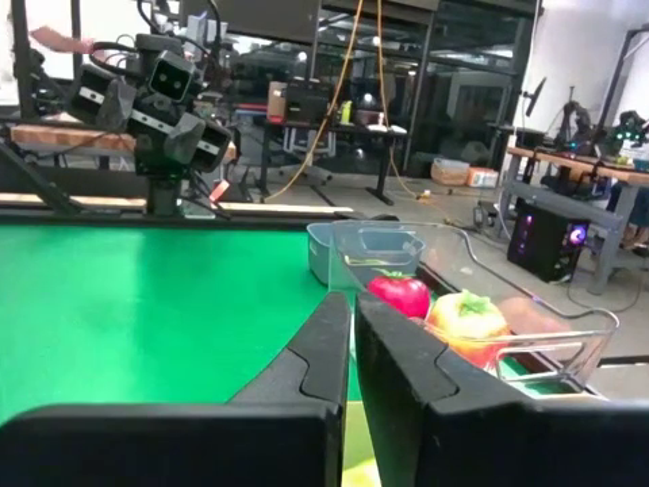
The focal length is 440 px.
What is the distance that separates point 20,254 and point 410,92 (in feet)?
14.682

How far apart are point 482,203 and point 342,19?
211.3cm

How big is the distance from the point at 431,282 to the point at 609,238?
2789 mm

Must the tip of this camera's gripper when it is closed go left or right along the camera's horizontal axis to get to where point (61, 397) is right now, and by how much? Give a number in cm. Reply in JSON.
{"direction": "left", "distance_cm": 20.9}

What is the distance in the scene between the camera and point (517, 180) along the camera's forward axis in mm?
3496

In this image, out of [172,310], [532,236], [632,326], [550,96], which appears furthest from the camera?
[550,96]

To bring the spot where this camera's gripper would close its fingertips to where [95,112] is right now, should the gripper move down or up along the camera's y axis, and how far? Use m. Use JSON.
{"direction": "up", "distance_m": 0.168}

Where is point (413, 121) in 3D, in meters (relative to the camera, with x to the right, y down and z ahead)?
(0.949, -1.315, 4.726)

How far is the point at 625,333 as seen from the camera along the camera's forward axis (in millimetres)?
2450

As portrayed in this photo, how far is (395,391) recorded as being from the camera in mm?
74

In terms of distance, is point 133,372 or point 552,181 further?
point 552,181

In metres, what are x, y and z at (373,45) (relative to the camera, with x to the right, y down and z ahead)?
(0.468, -1.884, 4.164)

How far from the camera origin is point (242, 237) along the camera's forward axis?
0.719 m

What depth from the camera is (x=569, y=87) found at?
15.461ft

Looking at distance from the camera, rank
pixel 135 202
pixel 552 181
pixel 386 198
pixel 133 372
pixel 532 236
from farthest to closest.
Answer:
pixel 386 198
pixel 552 181
pixel 532 236
pixel 135 202
pixel 133 372

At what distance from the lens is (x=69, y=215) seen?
0.678 m

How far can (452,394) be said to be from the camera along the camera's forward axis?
0.199 feet

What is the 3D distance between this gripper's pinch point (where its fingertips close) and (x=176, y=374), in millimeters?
309

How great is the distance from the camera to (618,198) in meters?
2.862

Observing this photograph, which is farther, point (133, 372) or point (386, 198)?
point (386, 198)

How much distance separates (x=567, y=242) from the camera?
2.897 meters

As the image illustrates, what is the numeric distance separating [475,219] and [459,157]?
1523 mm

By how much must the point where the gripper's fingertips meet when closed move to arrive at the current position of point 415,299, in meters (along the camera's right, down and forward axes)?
(0.080, 0.037, 0.323)

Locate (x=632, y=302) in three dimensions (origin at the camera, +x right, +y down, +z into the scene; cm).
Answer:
(201.9, 38.5, 289.4)

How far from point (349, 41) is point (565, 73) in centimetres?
245.2

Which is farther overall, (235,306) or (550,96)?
(550,96)

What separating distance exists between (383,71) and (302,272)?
13.712 ft
